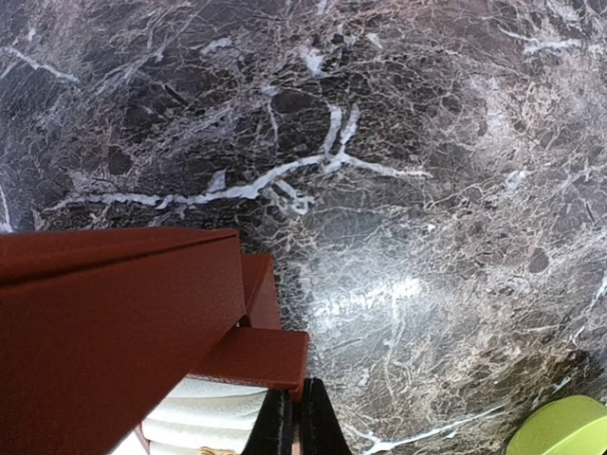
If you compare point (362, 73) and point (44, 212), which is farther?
point (44, 212)

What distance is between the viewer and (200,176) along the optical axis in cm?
15.7

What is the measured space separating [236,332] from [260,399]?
0.02 metres

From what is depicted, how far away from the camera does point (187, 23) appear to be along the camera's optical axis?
0.437 ft

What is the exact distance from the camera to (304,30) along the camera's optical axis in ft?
0.43

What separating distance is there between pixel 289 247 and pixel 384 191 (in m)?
0.06

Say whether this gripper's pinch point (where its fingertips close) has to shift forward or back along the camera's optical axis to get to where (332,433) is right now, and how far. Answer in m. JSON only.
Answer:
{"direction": "back", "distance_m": 0.031}

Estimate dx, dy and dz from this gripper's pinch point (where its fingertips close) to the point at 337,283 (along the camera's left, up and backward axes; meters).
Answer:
(-0.022, 0.023, -0.075)

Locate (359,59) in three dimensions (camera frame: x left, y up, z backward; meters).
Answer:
(-0.030, 0.078, -0.134)

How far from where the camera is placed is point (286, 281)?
17.0 cm

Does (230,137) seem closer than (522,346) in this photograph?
Yes

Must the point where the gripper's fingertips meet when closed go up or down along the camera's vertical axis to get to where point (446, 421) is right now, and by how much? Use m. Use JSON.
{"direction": "down", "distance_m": 0.094}

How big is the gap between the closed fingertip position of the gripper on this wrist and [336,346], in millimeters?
92

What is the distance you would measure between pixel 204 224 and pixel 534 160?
0.593 feet

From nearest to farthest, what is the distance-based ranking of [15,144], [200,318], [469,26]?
[200,318], [469,26], [15,144]

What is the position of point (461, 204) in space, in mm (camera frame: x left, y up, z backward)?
(-85, 12, -150)

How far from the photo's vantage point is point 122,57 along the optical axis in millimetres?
140

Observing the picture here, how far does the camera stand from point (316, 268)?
167 millimetres

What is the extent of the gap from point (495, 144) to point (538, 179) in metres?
0.04

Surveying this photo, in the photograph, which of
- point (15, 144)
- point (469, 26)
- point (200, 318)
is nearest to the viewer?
point (200, 318)

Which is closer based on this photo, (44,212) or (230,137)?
(230,137)

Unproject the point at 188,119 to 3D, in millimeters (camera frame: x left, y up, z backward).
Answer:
(52, 53, -148)

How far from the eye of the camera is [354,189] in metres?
0.15

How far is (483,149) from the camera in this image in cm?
14.1

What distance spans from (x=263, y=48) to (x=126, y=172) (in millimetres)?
96

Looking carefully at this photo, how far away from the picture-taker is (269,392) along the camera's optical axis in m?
0.08

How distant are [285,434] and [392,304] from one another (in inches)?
4.63
